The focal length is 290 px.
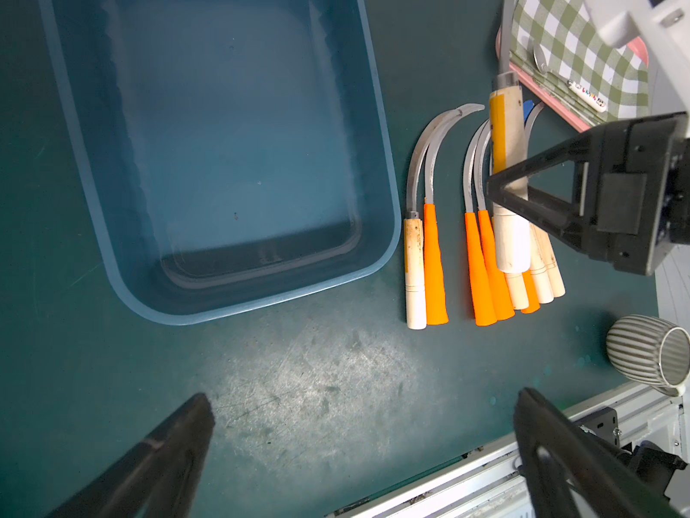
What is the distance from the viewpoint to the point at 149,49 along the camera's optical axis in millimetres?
278

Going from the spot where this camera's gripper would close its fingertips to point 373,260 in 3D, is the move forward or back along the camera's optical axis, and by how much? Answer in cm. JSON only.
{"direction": "forward", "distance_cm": 19.0}

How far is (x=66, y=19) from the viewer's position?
21.4 cm

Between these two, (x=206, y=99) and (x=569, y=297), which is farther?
(x=569, y=297)

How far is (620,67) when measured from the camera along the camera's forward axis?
0.47 m

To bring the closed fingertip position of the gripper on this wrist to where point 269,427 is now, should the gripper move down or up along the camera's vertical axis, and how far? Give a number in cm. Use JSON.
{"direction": "down", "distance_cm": 12.4}

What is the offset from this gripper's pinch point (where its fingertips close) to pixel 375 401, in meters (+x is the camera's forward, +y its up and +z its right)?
(0.267, -0.117, 0.035)

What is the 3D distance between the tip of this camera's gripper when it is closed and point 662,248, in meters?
0.16

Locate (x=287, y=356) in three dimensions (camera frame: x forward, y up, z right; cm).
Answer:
(33.0, -10.2, -6.4)

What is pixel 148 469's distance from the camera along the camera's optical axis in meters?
0.07

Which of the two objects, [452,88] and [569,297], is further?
[569,297]

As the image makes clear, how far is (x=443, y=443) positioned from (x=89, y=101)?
51.2cm

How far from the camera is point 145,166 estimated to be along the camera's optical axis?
10.97 inches

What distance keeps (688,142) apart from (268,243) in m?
0.31

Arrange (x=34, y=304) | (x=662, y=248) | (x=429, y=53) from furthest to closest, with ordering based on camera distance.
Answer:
(x=429, y=53) > (x=34, y=304) > (x=662, y=248)

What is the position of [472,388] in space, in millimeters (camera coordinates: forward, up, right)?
(409, -171, 181)

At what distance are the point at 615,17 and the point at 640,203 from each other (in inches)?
3.30

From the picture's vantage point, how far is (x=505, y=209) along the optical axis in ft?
0.70

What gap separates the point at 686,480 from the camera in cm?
34.8

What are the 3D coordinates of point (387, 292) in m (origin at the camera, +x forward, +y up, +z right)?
(0.366, -0.039, 0.054)

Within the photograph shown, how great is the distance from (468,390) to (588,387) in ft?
0.83

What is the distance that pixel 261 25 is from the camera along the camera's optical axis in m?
0.31

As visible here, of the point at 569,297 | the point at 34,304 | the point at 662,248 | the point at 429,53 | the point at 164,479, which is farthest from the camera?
the point at 569,297

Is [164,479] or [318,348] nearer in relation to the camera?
[164,479]

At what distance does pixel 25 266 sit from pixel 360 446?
0.38m

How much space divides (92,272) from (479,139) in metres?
0.47

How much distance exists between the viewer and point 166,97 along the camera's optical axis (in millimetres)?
283
